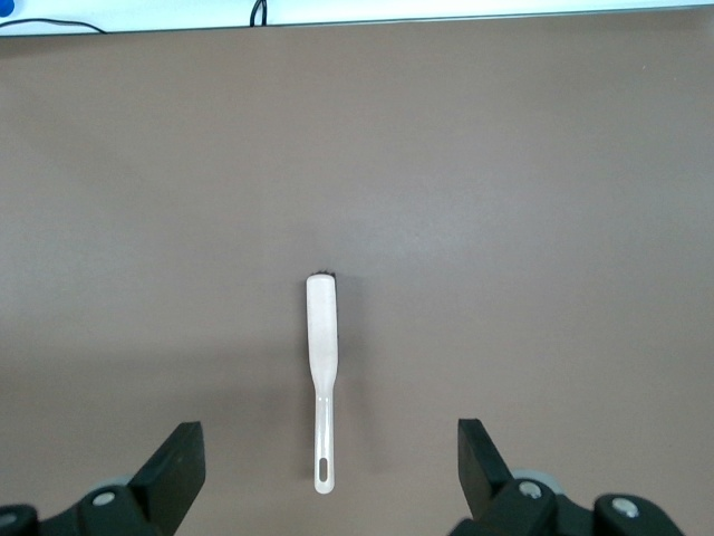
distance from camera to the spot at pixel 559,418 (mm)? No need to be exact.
The depth is 617 mm.
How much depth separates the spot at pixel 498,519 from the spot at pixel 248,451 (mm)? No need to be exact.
Approximately 529 mm.
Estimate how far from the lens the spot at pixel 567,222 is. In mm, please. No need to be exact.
The camera is 621 mm from the spot at pixel 567,222.
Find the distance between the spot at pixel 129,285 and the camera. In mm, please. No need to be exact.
It's about 620 mm away.
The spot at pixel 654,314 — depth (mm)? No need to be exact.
The depth is 619 mm.
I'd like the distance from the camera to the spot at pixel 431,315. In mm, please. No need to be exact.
Maybe 619 mm.
